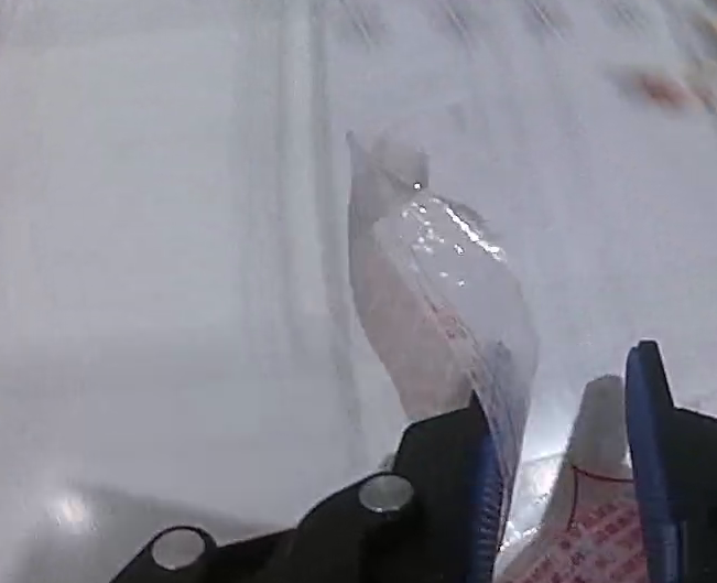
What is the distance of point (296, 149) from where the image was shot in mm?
154

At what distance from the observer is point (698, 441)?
8.2 cm

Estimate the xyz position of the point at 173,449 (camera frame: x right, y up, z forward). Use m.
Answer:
(-0.038, -0.031, 0.129)

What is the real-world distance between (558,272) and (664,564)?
0.080 metres

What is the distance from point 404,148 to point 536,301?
0.043 meters

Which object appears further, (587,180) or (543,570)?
(587,180)

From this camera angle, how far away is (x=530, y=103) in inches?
6.14

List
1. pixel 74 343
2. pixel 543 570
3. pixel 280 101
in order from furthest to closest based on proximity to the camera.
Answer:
pixel 280 101, pixel 74 343, pixel 543 570

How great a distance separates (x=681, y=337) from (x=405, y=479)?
0.078m

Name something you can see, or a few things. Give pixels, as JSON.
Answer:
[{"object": "clear printed bag", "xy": [437, 279]}]

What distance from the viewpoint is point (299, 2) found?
0.173 metres

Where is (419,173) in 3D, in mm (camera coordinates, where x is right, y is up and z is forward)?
(13, 25, 143)

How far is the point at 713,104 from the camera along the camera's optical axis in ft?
0.503

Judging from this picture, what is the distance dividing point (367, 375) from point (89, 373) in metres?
0.059

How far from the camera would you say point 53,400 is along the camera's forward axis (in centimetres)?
13.3

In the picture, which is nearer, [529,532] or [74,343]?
[529,532]

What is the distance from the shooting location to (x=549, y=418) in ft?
0.417

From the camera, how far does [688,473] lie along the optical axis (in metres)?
0.077
